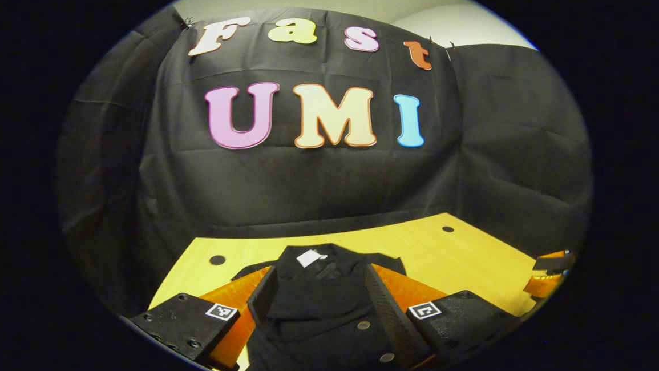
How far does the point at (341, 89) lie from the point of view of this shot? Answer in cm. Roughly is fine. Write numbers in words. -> sixty-five centimetres
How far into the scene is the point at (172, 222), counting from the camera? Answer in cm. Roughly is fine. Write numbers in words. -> fifty-eight centimetres
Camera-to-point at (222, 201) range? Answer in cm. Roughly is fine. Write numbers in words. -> sixty-four centimetres
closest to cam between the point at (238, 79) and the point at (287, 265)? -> the point at (287, 265)
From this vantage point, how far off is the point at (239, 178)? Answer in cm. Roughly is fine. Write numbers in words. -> sixty-four centimetres
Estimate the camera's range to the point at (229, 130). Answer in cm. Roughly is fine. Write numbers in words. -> fifty-nine centimetres
